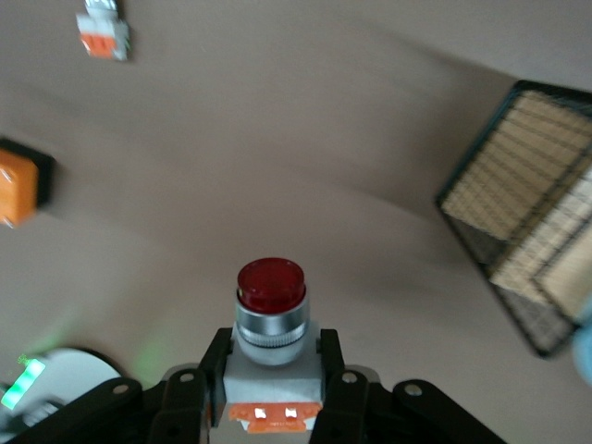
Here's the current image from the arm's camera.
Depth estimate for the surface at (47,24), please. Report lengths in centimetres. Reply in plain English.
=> The surface at (47,24) appears at a camera distance of 38.4 centimetres.
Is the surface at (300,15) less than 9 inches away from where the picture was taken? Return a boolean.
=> false
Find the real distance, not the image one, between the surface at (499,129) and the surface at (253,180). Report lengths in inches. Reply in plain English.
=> Taking depth into account, the surface at (499,129) and the surface at (253,180) are 11.2 inches apart.
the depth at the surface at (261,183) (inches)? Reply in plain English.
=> The surface at (261,183) appears at a camera distance of 17.6 inches.
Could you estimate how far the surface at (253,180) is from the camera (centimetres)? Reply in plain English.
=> The distance between the lens and the surface at (253,180) is 44.7 centimetres.
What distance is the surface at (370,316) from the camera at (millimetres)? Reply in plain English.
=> Relative to the camera, the surface at (370,316) sits at a depth of 531 millimetres.
